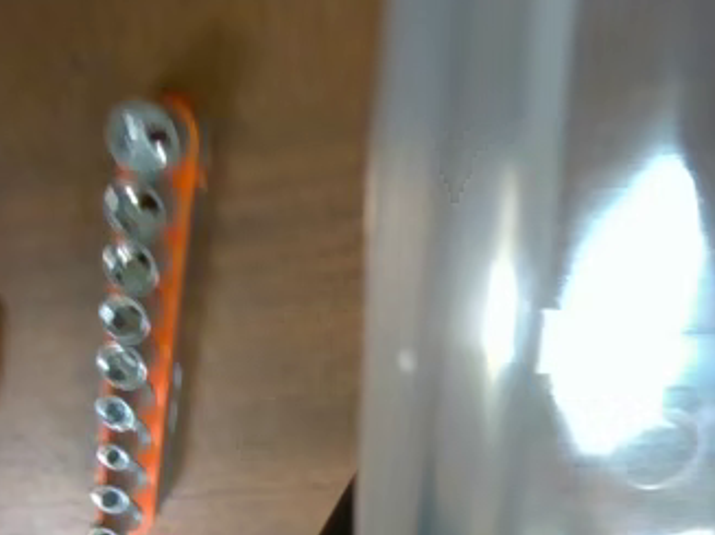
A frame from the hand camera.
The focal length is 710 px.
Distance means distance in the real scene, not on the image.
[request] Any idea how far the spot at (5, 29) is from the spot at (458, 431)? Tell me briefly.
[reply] 154 mm or so.
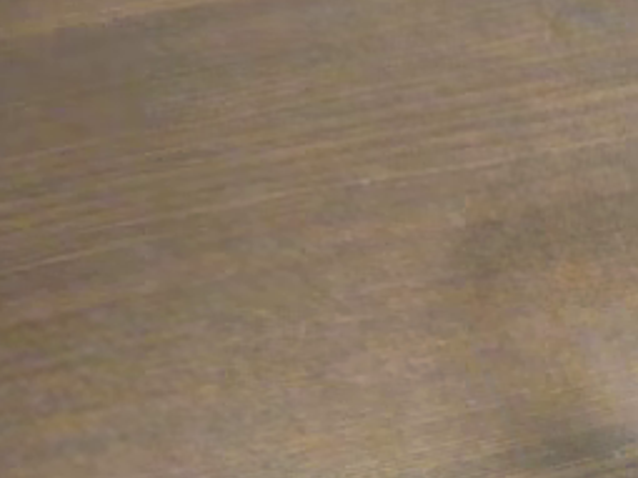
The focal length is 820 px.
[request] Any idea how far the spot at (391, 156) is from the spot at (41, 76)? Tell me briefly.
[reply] 171 mm or so.
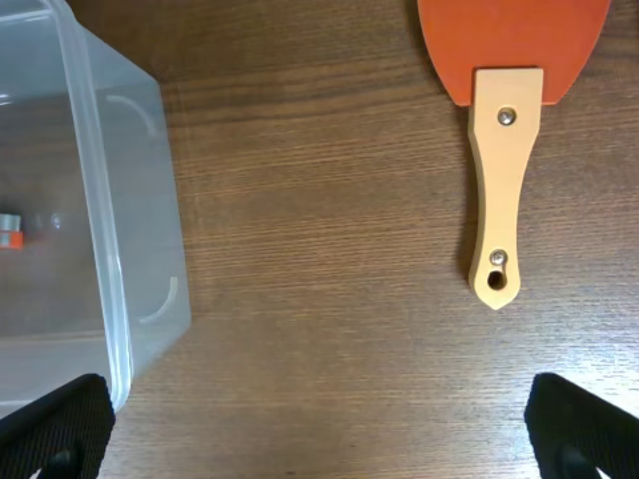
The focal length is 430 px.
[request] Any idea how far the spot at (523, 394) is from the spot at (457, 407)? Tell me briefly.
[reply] 40 mm or so.
